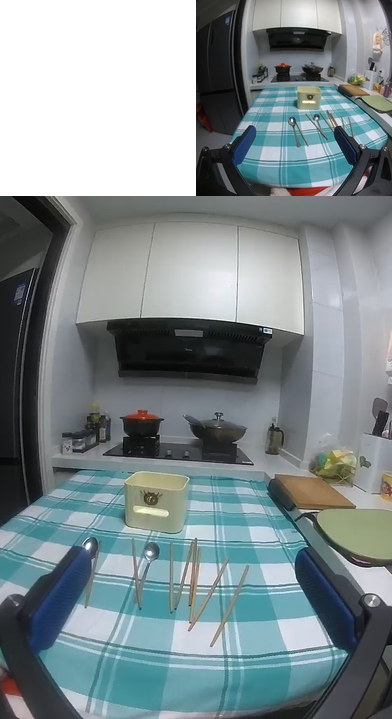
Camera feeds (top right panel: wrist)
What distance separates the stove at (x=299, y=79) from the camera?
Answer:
124.1 centimeters.
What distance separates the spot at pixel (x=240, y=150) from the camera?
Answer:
6.6 centimeters.
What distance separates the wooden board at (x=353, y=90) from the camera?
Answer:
77.2 centimeters.
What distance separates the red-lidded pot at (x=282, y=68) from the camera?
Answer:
118.2 centimeters.
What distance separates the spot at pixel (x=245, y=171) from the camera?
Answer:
21.2 centimeters.
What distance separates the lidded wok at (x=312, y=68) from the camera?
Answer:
115.6 centimeters.
